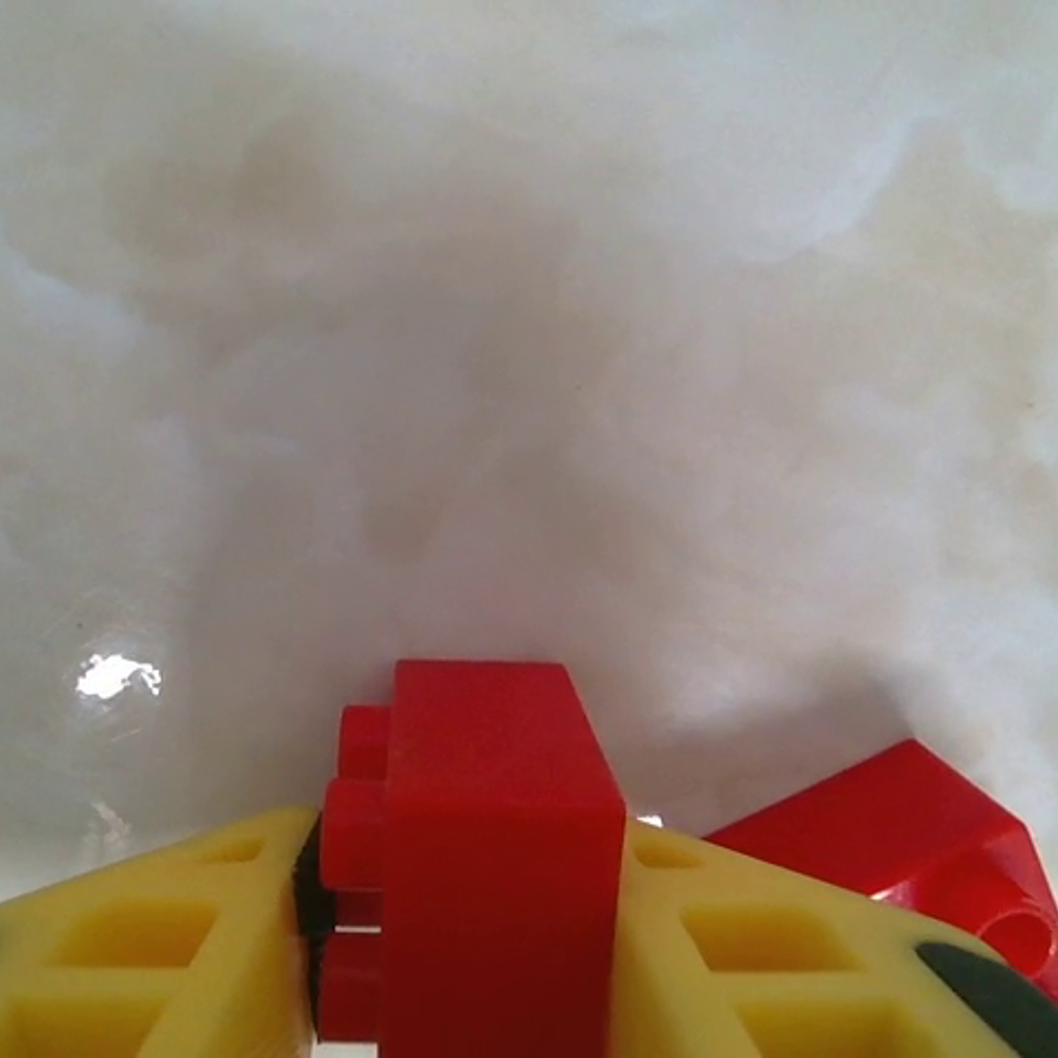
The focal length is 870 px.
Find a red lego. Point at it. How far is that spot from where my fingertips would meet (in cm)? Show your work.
Where the fingertips would meet: pixel (451, 852), depth ≈ 9.4 cm
Red lego: pixel (474, 810), depth ≈ 6.7 cm
Forward = object depth - fingertip depth = 6.7 - 9.4 = -2.7 cm
Right of the fingertips ≈ 0.2 cm
Down from the fingertips ≈ -1.3 cm
Total distance = √(forward² + right² + down²) = √((-2.7)² + 0.2² + (-1.3)²) = 3.0 cm
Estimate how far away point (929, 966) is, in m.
0.06
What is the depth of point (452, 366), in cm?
9.1
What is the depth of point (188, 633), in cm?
9.5
